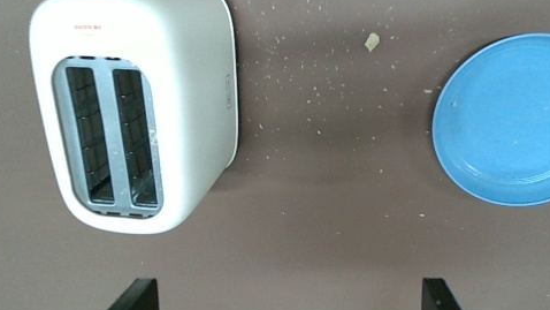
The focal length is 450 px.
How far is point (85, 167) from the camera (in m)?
0.40
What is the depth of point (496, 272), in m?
0.57
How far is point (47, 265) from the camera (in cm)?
65.6
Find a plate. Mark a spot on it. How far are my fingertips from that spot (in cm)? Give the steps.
Where the fingertips would meet: pixel (292, 287), depth ≈ 16.4 cm
Plate: pixel (529, 120), depth ≈ 49.6 cm
Ahead = object depth − fingertip depth = 49.6 − 16.4 = 33.2 cm
Right of the fingertips ≈ 24.4 cm
Down from the fingertips ≈ -6.0 cm
Straight-line distance = √(ahead² + right² + down²) = √(33.2² + 24.4² + (-6.0)²) = 41.6 cm
